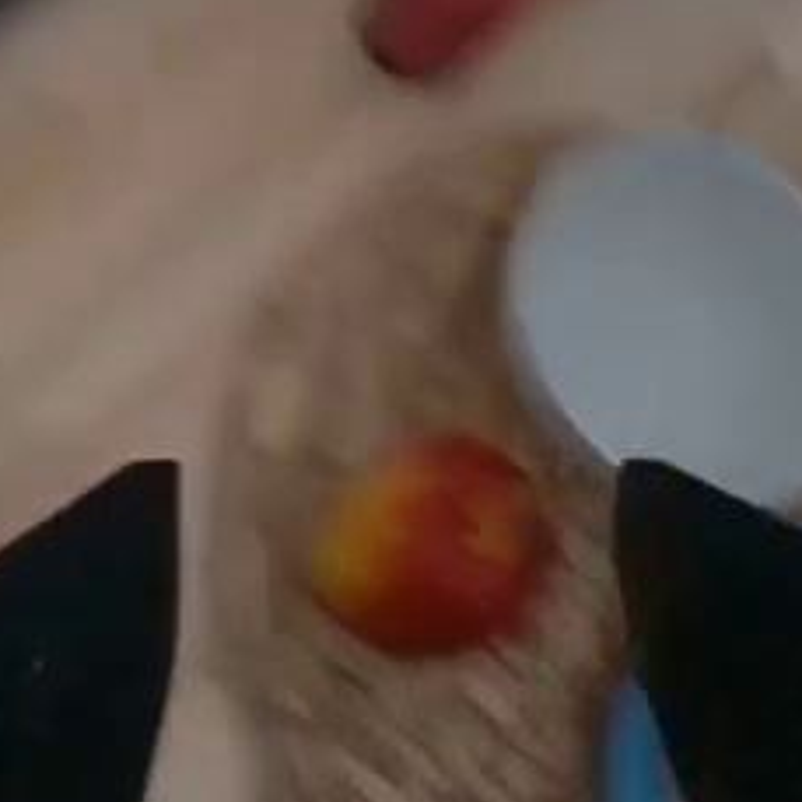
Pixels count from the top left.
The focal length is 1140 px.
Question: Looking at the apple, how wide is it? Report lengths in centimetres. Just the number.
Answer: 8.1

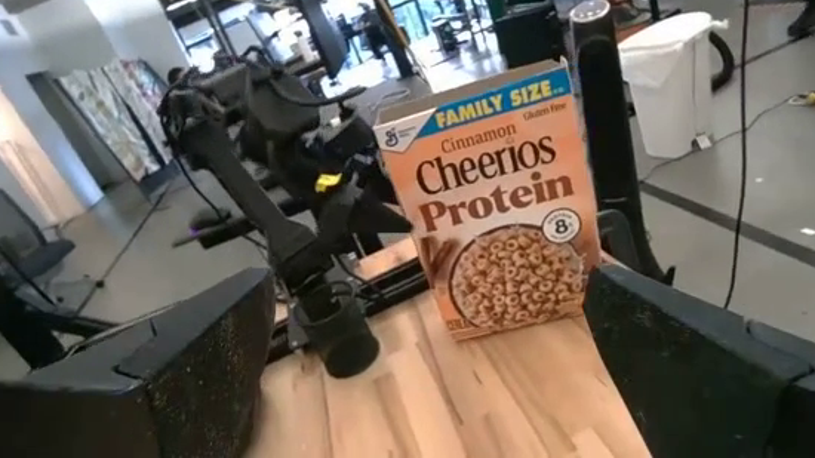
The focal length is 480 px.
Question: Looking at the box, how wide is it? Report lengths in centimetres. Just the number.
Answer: 20.2

